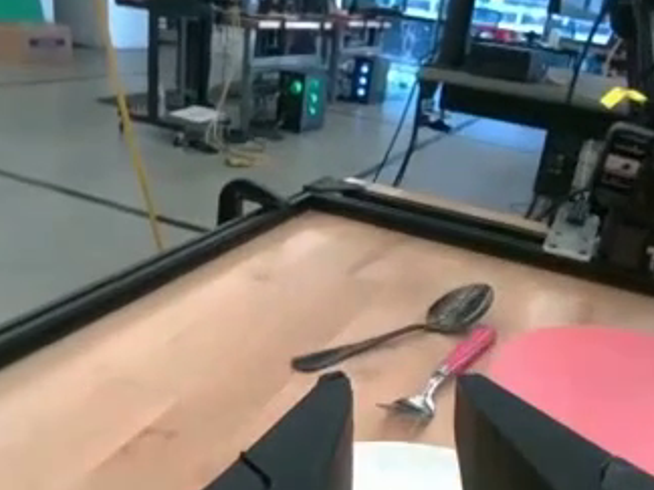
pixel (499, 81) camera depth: 1146 mm
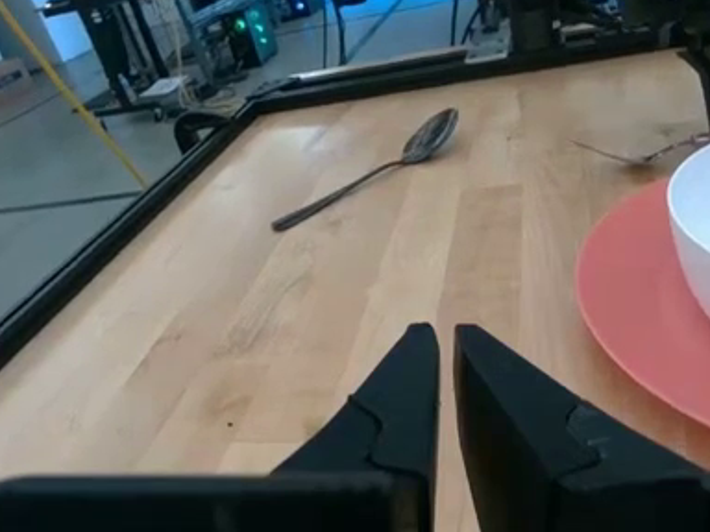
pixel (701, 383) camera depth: 242 mm
